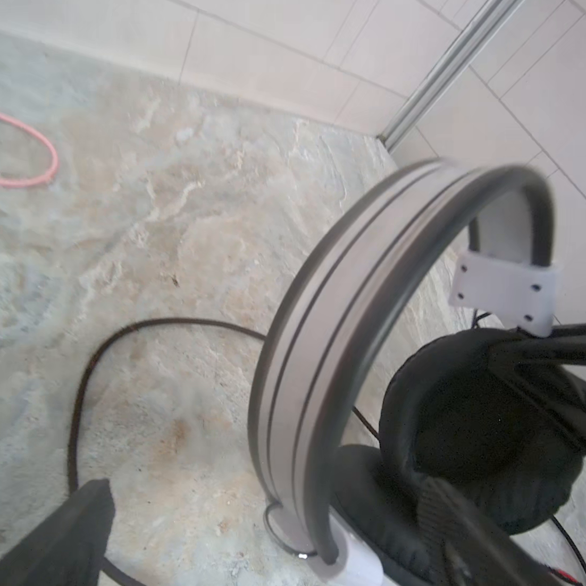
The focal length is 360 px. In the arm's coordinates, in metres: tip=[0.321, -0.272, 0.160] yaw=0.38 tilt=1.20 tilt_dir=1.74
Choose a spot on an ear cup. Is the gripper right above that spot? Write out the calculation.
Ear cup: pixel (519, 457)
Going straight down, the gripper lands at: (135, 554)
Gap right in the picture ≈ 0.166 m
Gap up in the picture ≈ 0.035 m
Picture right, in the arm's axes = (cos(yaw), sin(yaw)) = (cos(0.38), sin(0.38)) = (0.929, 0.371)
Picture up, in the arm's axes = (-sin(yaw), cos(yaw)) = (-0.371, 0.929)
Move = gap right × picture right + gap up × picture up = 0.166 × (0.929, 0.371) + 0.035 × (-0.371, 0.929) = (0.141, 0.094) m
New position = tip + move = (0.321, -0.272) + (0.141, 0.094) = (0.462, -0.178) m
Distance to move = √(0.141² + 0.094²) = 0.169 m
Lined up (within 0.02 m)? 0.169 ≥ 0.02, so no
